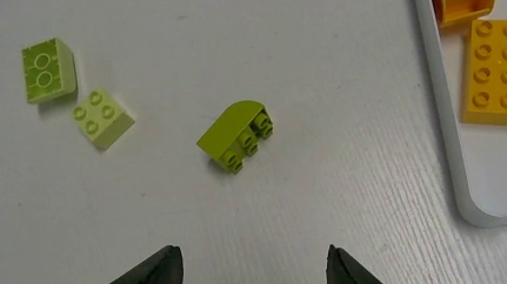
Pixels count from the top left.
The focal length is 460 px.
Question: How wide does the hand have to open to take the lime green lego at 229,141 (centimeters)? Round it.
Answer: About 5 centimeters across.

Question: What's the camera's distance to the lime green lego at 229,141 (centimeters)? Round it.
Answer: It's roughly 30 centimeters from the lens.

